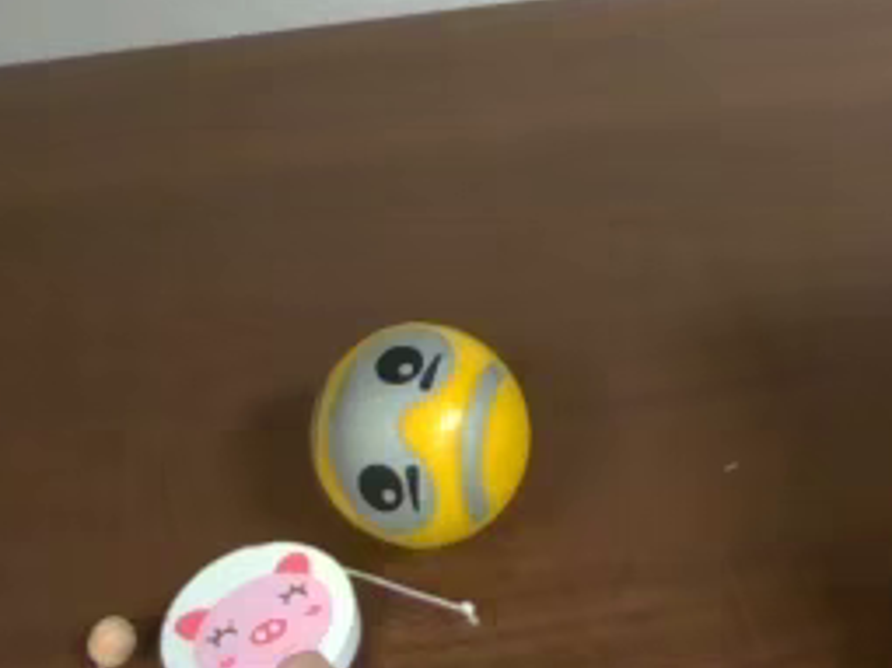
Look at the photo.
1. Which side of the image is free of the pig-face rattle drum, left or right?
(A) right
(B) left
(A)
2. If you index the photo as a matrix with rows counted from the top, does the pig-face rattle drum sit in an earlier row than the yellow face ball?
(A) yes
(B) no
(B)
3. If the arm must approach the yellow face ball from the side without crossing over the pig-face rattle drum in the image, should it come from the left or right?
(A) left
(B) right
(B)
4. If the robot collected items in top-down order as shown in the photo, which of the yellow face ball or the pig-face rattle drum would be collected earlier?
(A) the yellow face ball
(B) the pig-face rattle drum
(A)
